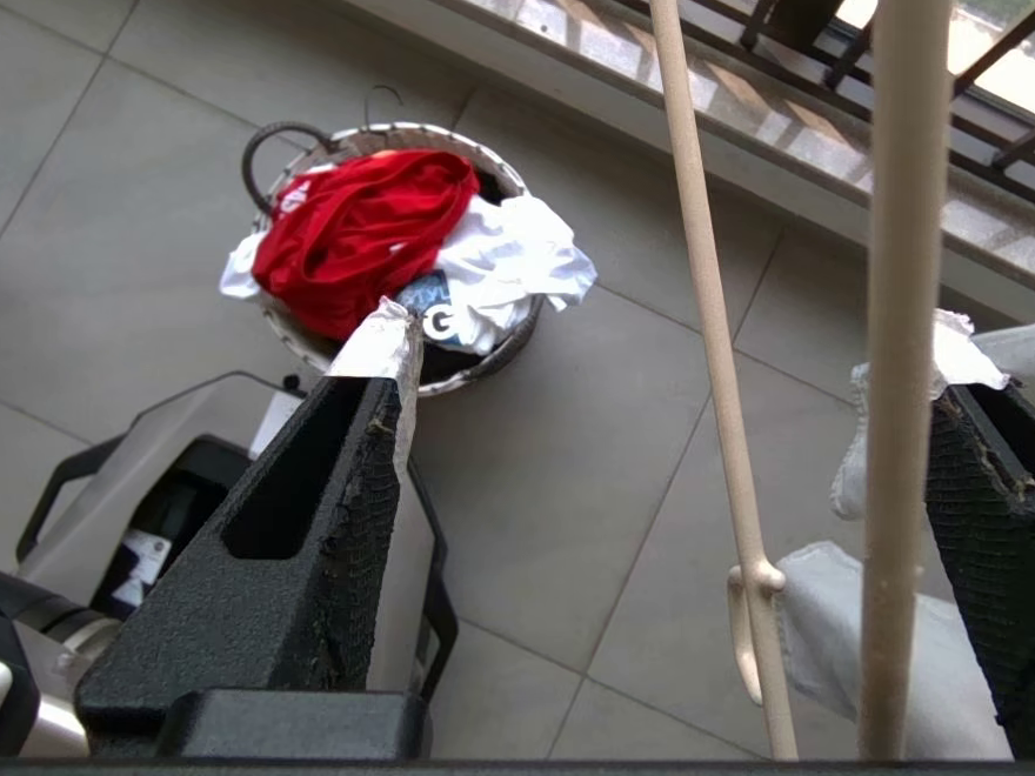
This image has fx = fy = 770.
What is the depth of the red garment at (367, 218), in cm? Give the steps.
Real span ≈ 27.3 cm
Endpoints: (274, 295), (448, 153)
Apparent span = sqrt((448 - 274)^2 + (295 - 153)^2) = 225 px
Distance = focal length * real span / apparent span = 770 * 27.3 / 225 = 93.4 cm
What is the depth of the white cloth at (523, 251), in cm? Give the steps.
Real span ≈ 17.2 cm
Endpoints: (450, 292), (569, 227)
Apparent span = sqrt((569 - 450)^2 + (292 - 227)^2) = 136 px
Distance = focal length * real span / apparent span = 770 * 17.2 / 136 = 97.4 cm
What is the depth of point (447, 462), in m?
1.300
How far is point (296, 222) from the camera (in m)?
0.897
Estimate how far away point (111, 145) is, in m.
1.328
